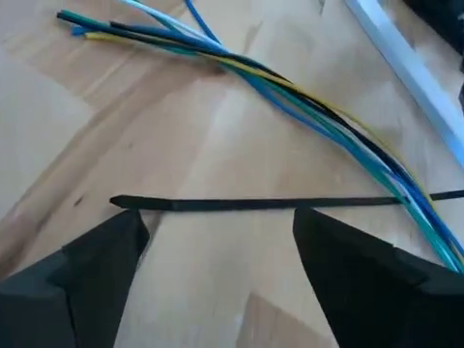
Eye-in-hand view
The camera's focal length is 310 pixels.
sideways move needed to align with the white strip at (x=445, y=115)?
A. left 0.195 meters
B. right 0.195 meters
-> B
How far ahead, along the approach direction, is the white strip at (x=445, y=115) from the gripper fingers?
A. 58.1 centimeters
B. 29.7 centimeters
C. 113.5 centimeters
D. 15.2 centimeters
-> D
